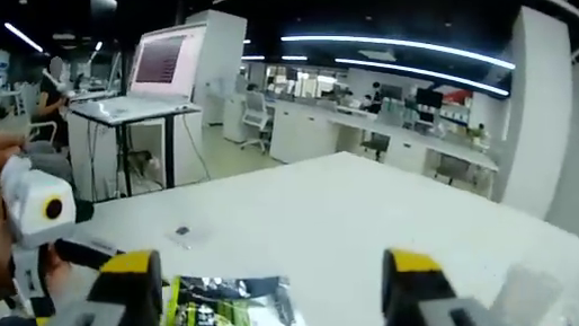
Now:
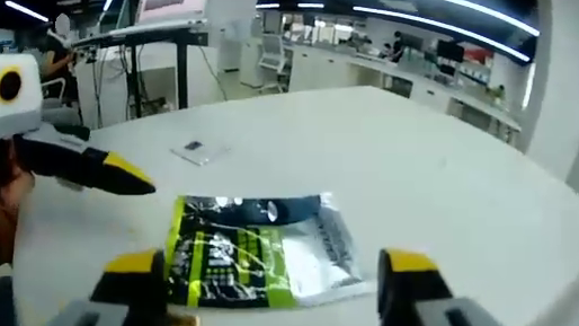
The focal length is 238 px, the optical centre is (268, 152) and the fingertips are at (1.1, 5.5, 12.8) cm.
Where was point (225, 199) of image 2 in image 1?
[209, 279]
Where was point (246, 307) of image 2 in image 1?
out of view
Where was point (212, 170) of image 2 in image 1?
[198, 254]
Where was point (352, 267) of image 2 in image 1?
out of view
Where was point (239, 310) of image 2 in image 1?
out of view
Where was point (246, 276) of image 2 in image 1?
out of view
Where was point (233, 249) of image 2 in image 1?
[215, 315]
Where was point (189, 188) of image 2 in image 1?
[181, 269]
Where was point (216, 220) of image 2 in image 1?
[203, 294]
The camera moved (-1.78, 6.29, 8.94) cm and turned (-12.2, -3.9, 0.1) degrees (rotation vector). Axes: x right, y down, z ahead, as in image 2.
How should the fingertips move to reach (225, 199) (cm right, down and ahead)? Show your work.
Match in image 1: (209, 279)
Lens distortion: too large to triangulate
Depth by eye ≈ 22.9 cm
Right of the camera ≈ -4.3 cm
Down from the camera ≈ 4.6 cm
Offset = (right, down, depth) - fingertips = (-4.3, 4.6, 22.9) - (1.1, 5.5, 12.8) = (-5.4, -0.9, 10.1) cm
Between the fingers? no
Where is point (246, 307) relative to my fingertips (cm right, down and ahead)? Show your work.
Match in image 1: out of view, so can't triangulate
Depth by eye ≈ 13.9 cm
Right of the camera ≈ -1.6 cm
Down from the camera ≈ 10.8 cm
Offset = (right, down, depth) - fingertips = (-1.6, 10.8, 13.9) - (1.1, 5.5, 12.8) = (-2.7, 5.3, 1.1) cm
Between the fingers? no
